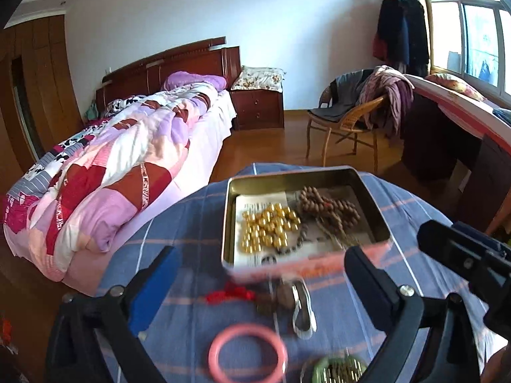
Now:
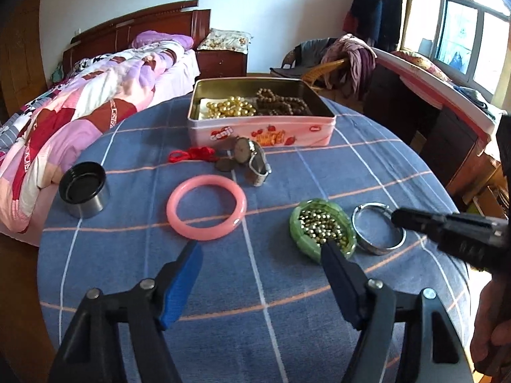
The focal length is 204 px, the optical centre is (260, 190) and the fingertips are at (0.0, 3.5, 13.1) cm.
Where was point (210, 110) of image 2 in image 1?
[248, 223]
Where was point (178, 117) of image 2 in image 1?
[211, 225]
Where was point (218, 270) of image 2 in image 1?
out of view
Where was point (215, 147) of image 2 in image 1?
[255, 284]
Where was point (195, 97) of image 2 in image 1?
[229, 194]
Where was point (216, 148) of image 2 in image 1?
[256, 285]
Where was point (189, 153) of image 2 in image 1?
[227, 292]
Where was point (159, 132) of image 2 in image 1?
[193, 248]
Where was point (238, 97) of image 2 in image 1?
[279, 203]
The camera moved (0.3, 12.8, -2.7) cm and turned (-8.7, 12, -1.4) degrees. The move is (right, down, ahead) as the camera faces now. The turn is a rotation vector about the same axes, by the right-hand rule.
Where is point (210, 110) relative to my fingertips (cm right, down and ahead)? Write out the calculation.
In image 1: (248, 223)
Lens distortion: too large to triangulate
Estimated depth ≈ 30.5 cm
Right of the camera ≈ -8.0 cm
Down from the camera ≈ -13.0 cm
Offset = (right, down, depth) - fingertips = (-8.0, -13.0, 30.5) - (0.0, 3.5, 13.1) = (-8.0, -16.5, 17.4) cm
Between the fingers? no
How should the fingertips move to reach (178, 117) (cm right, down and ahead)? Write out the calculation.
In image 1: (211, 225)
Lens distortion: too large to triangulate
Estimated depth ≈ 30.3 cm
Right of the camera ≈ -13.5 cm
Down from the camera ≈ -12.0 cm
Offset = (right, down, depth) - fingertips = (-13.5, -12.0, 30.3) - (0.0, 3.5, 13.1) = (-13.5, -15.5, 17.2) cm
Between the fingers? no
